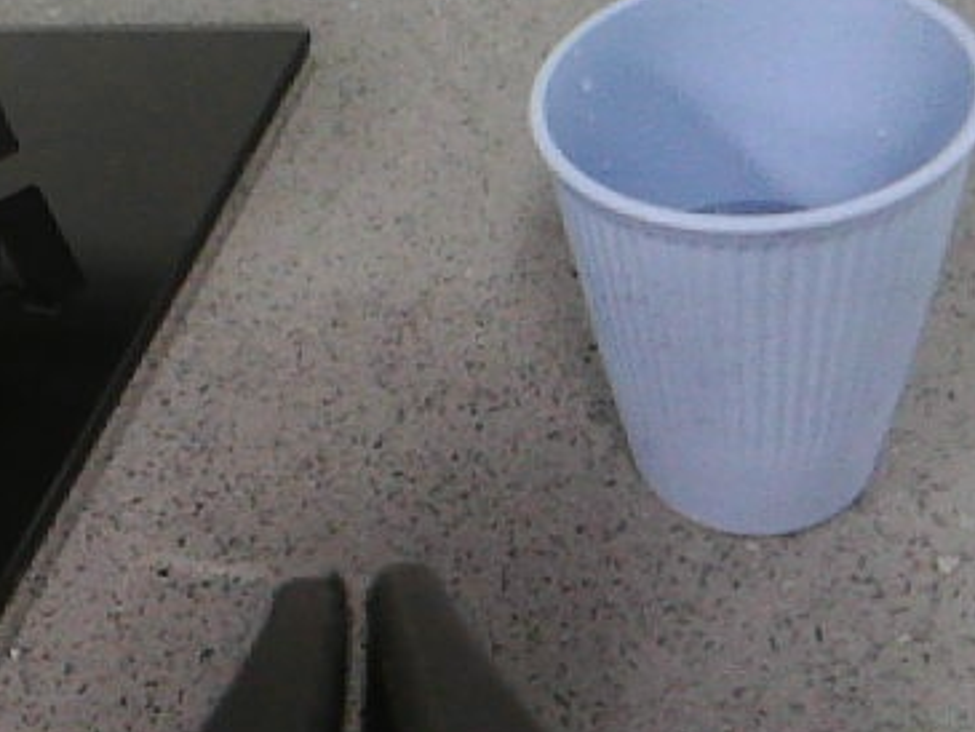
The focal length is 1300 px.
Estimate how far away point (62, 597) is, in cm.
32.6
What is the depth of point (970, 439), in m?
0.306
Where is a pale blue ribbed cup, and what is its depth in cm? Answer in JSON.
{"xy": [754, 134], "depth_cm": 28.8}
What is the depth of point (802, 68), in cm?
27.4
